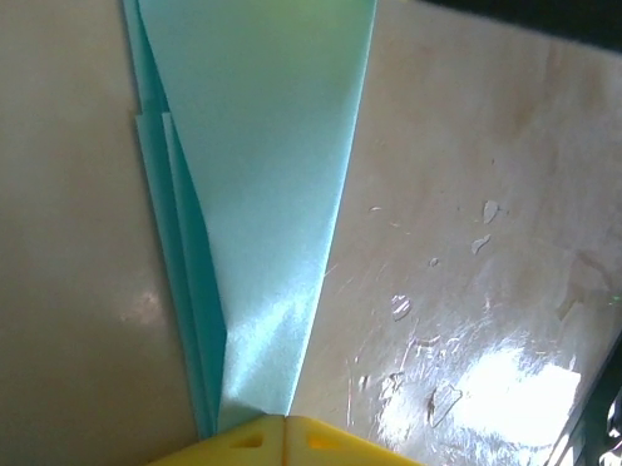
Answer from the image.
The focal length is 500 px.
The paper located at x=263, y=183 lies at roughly 8 centimeters from the camera.
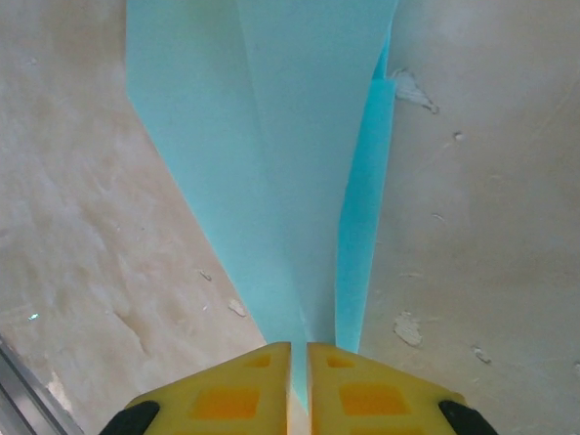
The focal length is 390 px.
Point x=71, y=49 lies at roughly 16 centimeters from the camera.
